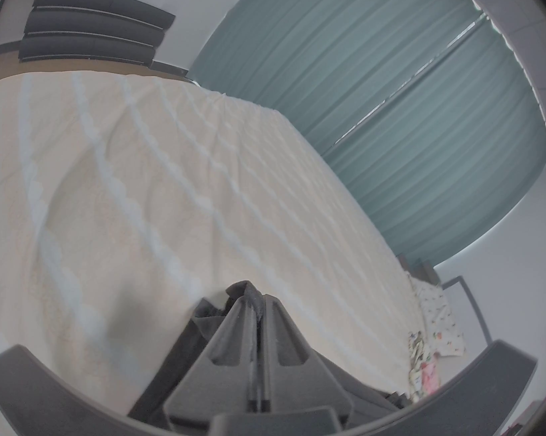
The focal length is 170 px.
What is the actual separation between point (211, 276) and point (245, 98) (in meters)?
1.773

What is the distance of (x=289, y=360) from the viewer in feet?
0.170

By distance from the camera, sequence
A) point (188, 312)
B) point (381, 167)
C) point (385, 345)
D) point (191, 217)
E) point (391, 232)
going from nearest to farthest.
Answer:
1. point (188, 312)
2. point (191, 217)
3. point (385, 345)
4. point (381, 167)
5. point (391, 232)

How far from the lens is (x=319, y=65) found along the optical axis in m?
1.095

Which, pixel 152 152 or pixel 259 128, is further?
pixel 259 128

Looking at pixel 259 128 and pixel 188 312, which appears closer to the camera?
pixel 188 312

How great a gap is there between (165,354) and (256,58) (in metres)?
1.942

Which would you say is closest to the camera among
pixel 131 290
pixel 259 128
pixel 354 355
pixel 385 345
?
pixel 131 290

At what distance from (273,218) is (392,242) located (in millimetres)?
1755

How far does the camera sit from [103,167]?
12.0 centimetres

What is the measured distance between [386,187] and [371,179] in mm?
156

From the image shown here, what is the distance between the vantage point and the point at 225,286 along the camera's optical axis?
156 mm

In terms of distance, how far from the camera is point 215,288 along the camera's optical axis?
0.147 metres

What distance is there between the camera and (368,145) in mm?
1243

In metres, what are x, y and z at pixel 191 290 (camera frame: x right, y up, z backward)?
(-0.067, -0.063, -0.131)

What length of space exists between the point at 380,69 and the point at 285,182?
56.79 inches

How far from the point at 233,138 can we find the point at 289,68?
1.405 meters

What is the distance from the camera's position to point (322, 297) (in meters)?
0.256

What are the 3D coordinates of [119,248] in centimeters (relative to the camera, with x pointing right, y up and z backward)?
(-11.9, -2.6, -10.5)

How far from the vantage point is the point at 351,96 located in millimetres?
1128

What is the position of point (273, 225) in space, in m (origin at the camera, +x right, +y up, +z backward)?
(0.001, -0.013, -0.271)

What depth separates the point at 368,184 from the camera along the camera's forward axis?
1372 millimetres

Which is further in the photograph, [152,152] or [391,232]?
[391,232]
